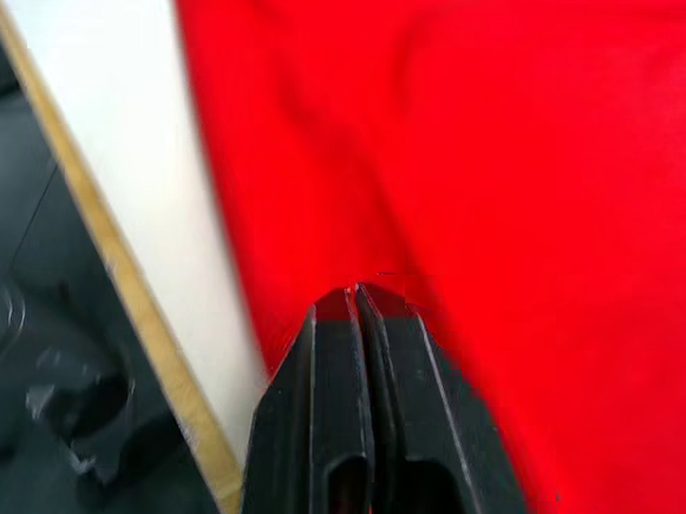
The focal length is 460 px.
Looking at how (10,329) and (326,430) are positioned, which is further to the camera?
(10,329)

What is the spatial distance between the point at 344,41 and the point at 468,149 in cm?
7.9

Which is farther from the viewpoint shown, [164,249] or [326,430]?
[164,249]

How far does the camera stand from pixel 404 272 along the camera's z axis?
0.132 m

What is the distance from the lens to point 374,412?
0.214 feet

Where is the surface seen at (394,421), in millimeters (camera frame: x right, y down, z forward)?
(7, 21, 61)

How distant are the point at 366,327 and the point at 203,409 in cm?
6.3

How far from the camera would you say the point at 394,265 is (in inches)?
5.25

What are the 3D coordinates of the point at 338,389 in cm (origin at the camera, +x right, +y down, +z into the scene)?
(-0.1, 1.8, 6.4)

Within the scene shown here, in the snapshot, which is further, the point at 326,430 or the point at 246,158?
the point at 246,158

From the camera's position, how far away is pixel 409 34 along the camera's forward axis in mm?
203

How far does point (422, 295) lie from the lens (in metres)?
0.128

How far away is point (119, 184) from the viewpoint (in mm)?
161

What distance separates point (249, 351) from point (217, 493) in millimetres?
35

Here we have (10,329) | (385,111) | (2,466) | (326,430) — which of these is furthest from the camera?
(2,466)

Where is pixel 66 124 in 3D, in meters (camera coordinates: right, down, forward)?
(-0.108, -0.052, 0.176)

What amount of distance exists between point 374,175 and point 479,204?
1.37 inches

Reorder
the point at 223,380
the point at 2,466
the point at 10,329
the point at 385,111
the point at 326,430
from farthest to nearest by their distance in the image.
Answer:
the point at 2,466, the point at 10,329, the point at 385,111, the point at 223,380, the point at 326,430

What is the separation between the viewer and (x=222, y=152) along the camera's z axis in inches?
6.49

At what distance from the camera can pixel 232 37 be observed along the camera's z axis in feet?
0.647

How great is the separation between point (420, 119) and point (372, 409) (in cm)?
13.0

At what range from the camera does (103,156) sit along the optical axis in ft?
0.551
